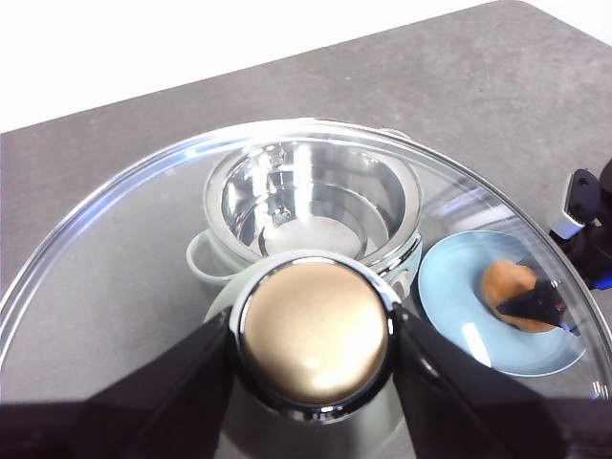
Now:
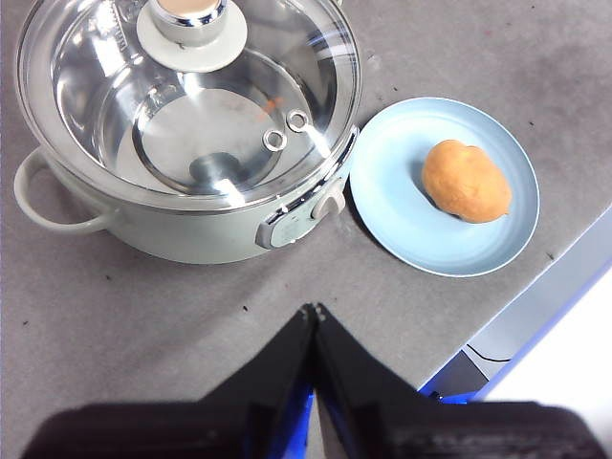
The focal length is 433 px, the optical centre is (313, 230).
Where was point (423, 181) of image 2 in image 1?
[482, 293]
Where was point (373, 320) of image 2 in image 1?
hidden
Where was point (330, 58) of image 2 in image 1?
[401, 191]
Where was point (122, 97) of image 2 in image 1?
[258, 211]
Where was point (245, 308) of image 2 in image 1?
hidden
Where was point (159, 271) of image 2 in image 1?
hidden
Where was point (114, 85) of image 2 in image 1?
[256, 202]
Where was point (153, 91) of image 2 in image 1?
[278, 210]
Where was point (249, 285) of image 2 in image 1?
hidden
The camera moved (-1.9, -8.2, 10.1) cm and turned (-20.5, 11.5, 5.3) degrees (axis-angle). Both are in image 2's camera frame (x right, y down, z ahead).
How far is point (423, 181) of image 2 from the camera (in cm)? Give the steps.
In image 1: (482, 293)
Lens distortion: small
With the camera's turn undone = (482, 293) rotated by (20.5, -11.5, -5.3) degrees = (387, 125)
Disparity in y = 125 - 181 = -56 px
Pixels from centre = 125 - 230 = -105 px
Depth = (focal length * move down - pixels from centre * move ahead) / disparity = (433 * (-8.2) - (-105) * 10.1) / (-56) = (-3550.6 - (-1060.5)) / (-56) = -2490.1 / (-56) = 44.5 cm
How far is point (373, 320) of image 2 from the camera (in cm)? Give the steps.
In image 1: hidden, so can't triangulate
Depth ~ 40.4 cm
